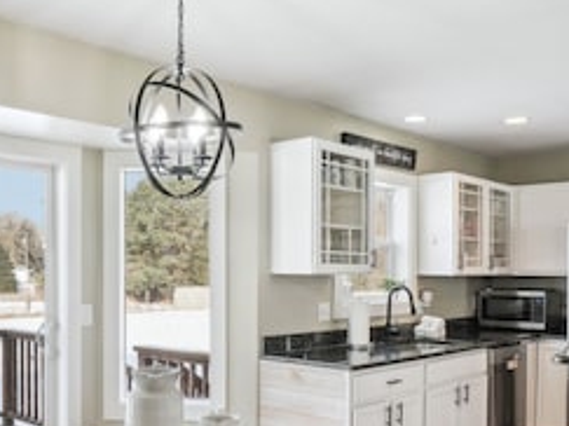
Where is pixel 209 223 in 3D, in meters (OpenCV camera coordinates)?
(-0.46, 0.08, 4.15)

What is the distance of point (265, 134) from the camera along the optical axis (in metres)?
4.20

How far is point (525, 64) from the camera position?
3805mm

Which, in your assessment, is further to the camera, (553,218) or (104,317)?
(553,218)

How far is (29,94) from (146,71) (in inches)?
27.8

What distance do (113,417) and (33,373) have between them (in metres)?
0.53

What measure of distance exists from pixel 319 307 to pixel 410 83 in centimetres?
150

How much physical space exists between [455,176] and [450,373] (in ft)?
5.31

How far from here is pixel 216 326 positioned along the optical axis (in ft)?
13.2

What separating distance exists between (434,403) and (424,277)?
151cm

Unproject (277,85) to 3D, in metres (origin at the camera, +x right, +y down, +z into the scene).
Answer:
(-0.05, -0.73, 4.10)

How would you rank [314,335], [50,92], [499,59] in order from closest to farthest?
[50,92]
[499,59]
[314,335]

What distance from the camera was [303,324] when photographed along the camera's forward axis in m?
4.36

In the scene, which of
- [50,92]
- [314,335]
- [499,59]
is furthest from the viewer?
[314,335]

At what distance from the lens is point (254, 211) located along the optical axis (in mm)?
4091

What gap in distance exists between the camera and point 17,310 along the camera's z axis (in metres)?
3.63

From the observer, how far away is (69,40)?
10.7 feet

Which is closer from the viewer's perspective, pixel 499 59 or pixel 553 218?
pixel 499 59

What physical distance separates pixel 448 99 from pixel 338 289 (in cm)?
139

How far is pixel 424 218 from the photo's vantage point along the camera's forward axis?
17.9ft

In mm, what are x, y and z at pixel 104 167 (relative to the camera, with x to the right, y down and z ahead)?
(-1030, -249, 3883)

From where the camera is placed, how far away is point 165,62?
11.9 ft
